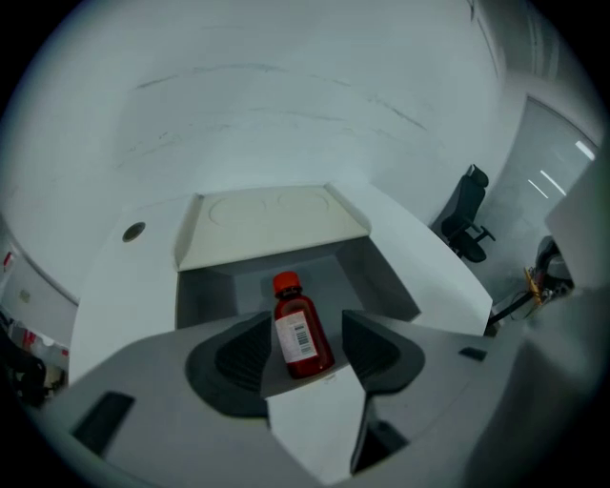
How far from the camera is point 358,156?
17.32 inches

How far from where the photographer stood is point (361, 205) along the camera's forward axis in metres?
0.373

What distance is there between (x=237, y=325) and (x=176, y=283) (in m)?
0.166

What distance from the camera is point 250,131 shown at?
272 millimetres

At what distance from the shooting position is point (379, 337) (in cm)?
5.7

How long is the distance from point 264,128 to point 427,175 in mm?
944

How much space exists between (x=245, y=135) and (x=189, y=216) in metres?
0.223

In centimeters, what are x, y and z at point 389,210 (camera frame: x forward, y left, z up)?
(39.3, -24.7, 9.9)

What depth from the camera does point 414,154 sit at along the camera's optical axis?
526 mm

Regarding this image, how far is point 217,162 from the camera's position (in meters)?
0.288

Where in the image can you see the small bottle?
(301,334)

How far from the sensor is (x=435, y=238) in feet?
1.108

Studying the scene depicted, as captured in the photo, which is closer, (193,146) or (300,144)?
(193,146)

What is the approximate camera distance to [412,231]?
336mm

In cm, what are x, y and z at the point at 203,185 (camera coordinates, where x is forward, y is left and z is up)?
(30.6, 26.6, 14.8)

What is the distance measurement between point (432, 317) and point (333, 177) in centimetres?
46.5

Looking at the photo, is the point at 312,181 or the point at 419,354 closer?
the point at 419,354

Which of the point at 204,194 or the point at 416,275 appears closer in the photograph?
the point at 416,275
